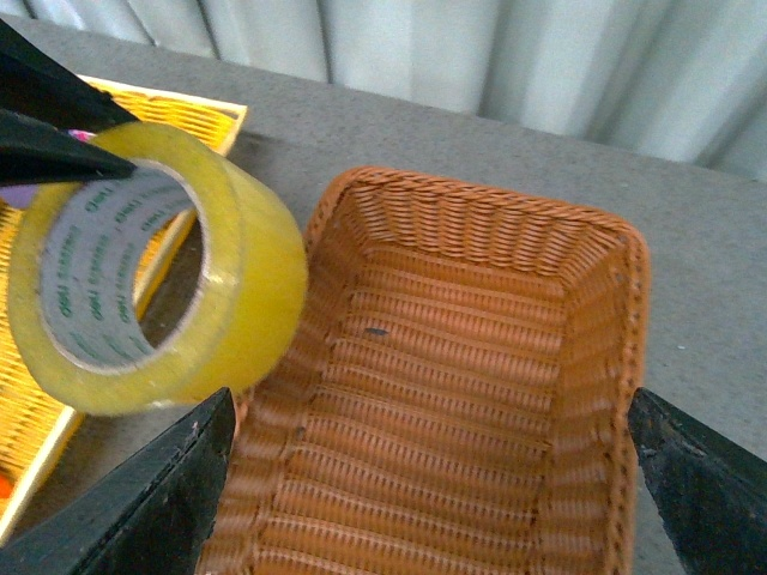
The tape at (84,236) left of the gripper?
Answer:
Yes
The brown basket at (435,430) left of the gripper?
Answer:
No
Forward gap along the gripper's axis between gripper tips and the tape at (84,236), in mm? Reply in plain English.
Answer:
Approx. 110 mm.
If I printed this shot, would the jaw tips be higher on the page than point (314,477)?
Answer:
Yes.
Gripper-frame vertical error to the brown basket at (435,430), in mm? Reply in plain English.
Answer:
That's 183 mm down, gripper frame.
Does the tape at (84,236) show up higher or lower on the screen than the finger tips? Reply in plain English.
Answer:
The tape at (84,236) is higher in the camera image.
